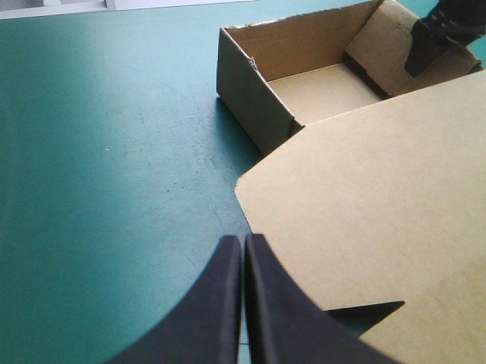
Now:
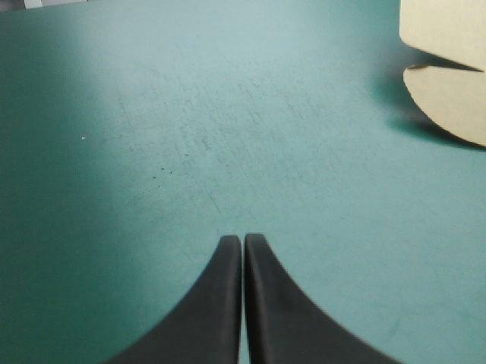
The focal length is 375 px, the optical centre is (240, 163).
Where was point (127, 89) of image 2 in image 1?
[147, 105]
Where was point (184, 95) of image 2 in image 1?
[198, 114]
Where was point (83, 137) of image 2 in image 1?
[107, 149]
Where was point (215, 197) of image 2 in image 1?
[219, 213]
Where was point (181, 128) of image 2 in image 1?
[193, 146]
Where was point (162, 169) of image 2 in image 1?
[175, 184]
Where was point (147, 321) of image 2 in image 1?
[157, 316]
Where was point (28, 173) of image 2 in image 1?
[59, 179]
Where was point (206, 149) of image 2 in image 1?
[214, 167]
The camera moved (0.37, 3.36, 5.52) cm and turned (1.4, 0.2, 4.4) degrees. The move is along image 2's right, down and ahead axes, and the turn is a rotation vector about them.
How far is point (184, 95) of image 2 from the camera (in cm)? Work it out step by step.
Match in image 1: (198, 114)
Lens distortion: small
With the camera's turn undone = (198, 114) rotated by (-1.4, -0.2, -4.4) degrees = (194, 127)
Disparity in y = 127 - 95 = 32 px
Pixels from centre = 127 - 163 = -36 px
Depth = (focal length × move down - pixels from centre × move ahead) / disparity = (375 × 3.36 - (-36) × 5.52) / 32 = (1260 - (-198.72)) / 32 = 1458.72 / 32 = 45.6 cm
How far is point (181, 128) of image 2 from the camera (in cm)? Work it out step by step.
Match in image 1: (193, 146)
Lens distortion: small
With the camera's turn undone = (193, 146) rotated by (-1.4, -0.2, -4.4) degrees = (191, 159)
Disparity in y = 159 - 128 = 31 px
Pixels from centre = 159 - 163 = -4 px
Depth = (focal length × move down - pixels from centre × move ahead) / disparity = (375 × 3.36 - (-4) × 5.52) / 31 = (1260 - (-22.08)) / 31 = 1282.08 / 31 = 41.4 cm
